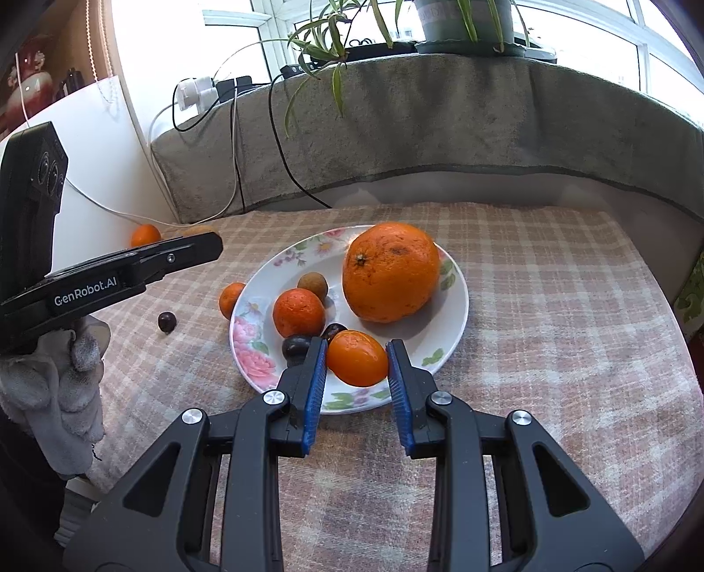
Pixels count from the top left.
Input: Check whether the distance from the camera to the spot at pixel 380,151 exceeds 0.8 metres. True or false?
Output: false
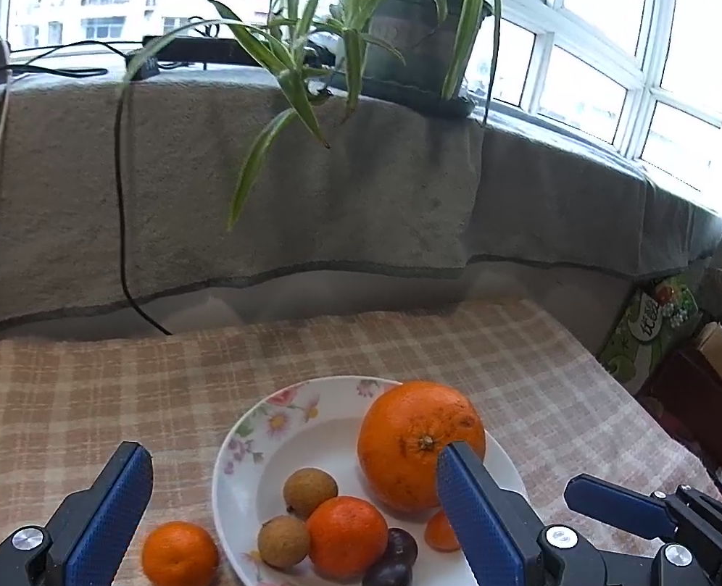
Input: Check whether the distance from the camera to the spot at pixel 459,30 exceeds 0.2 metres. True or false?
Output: true
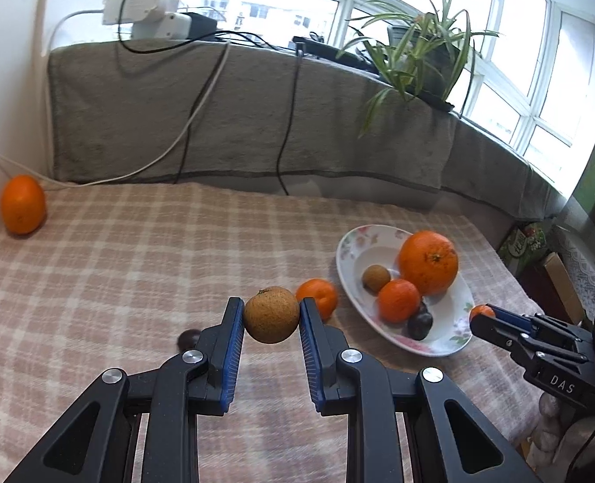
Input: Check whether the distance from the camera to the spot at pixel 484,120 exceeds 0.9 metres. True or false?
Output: true
